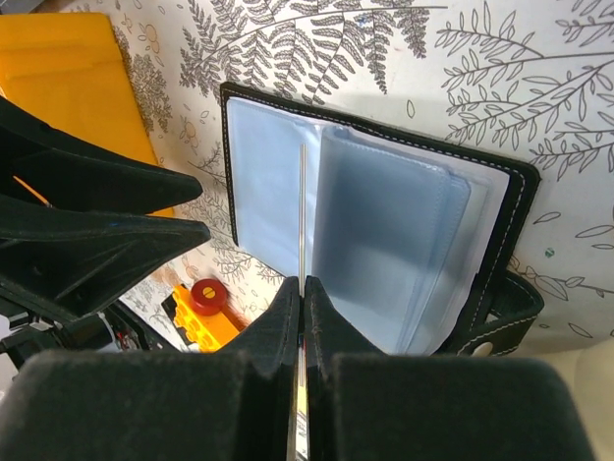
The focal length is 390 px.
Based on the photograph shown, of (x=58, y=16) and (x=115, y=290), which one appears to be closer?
(x=115, y=290)

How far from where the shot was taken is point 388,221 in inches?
6.11

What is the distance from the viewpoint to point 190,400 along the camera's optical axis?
31 mm

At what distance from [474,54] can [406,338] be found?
11.6 centimetres

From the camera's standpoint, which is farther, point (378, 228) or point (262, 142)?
point (262, 142)

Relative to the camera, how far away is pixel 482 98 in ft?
0.415

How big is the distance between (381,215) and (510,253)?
0.160 feet

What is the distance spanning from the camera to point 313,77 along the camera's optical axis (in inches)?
6.57

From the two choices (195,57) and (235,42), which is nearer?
(235,42)

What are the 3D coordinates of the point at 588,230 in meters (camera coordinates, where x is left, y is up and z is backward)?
(-0.090, 0.000, -0.121)

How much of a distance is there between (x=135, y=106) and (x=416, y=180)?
22.2cm

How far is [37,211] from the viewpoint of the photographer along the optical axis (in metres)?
0.159

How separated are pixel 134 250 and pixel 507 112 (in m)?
0.178

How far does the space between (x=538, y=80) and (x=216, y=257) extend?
0.762ft

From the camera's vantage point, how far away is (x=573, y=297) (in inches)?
5.19

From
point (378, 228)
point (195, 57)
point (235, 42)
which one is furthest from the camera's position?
point (195, 57)

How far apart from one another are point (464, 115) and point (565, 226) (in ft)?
0.162

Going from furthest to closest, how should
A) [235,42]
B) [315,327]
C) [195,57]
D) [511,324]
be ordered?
[195,57]
[235,42]
[511,324]
[315,327]

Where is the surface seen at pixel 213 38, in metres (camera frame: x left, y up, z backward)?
(0.048, 0.099, -0.198)

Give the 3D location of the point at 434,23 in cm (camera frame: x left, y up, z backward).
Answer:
(-4.2, 6.8, -12.7)

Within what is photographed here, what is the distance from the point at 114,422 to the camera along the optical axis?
0.030 meters

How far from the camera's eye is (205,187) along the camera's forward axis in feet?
0.857

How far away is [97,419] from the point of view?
0.030 meters
